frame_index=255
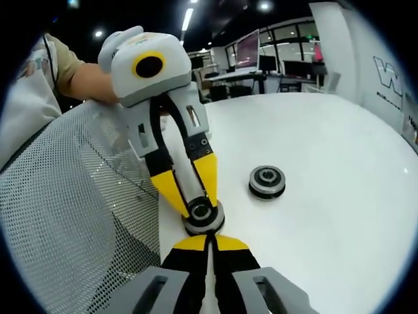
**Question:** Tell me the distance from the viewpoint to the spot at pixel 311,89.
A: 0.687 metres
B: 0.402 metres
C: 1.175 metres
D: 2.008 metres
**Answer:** C

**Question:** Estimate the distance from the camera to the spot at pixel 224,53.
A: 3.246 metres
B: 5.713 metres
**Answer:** A

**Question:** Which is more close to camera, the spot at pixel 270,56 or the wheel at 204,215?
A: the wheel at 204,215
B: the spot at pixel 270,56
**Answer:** A

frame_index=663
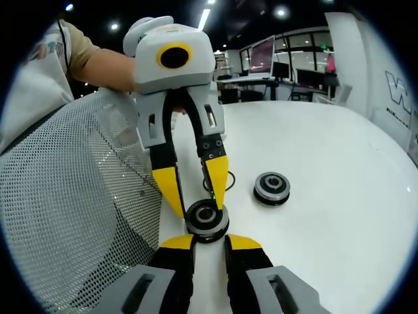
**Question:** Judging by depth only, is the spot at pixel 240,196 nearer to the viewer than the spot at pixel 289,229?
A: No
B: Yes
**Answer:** A

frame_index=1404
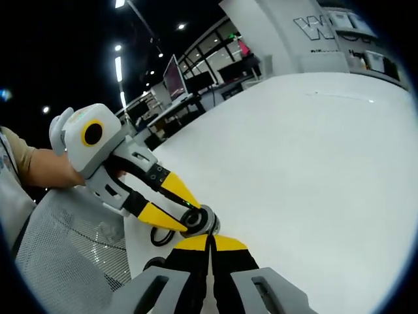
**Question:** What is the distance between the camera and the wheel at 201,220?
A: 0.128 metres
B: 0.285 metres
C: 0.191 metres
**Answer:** A

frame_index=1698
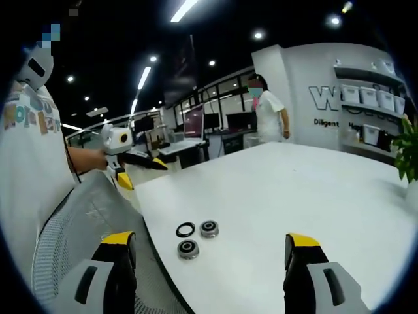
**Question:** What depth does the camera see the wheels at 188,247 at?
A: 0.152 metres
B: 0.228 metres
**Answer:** B

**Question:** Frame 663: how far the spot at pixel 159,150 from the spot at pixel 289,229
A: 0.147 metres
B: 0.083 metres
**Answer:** A

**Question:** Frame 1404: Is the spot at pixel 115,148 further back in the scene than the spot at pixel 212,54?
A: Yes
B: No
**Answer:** B

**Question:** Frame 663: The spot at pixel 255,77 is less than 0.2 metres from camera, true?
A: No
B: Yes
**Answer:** A

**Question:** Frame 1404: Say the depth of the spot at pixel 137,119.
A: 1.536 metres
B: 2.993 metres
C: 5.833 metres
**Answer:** B

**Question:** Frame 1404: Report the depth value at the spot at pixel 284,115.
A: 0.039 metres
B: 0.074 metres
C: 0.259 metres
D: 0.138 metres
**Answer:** C

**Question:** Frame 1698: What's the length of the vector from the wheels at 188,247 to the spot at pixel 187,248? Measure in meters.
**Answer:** 0.002 metres.

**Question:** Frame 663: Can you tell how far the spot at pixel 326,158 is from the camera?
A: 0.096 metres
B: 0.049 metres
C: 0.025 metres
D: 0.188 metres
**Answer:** D

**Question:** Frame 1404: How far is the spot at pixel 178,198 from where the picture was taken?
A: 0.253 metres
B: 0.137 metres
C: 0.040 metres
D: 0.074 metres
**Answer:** B

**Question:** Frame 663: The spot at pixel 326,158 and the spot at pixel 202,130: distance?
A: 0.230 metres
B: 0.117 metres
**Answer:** A

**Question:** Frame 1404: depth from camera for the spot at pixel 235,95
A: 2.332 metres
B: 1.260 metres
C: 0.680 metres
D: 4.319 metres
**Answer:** C

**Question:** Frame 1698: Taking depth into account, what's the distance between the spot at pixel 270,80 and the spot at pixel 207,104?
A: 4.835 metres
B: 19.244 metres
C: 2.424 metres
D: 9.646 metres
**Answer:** C

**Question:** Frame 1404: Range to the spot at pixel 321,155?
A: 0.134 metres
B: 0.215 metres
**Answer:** A

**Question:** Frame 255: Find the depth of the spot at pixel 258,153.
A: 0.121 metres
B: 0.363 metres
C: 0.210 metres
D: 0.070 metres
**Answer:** C

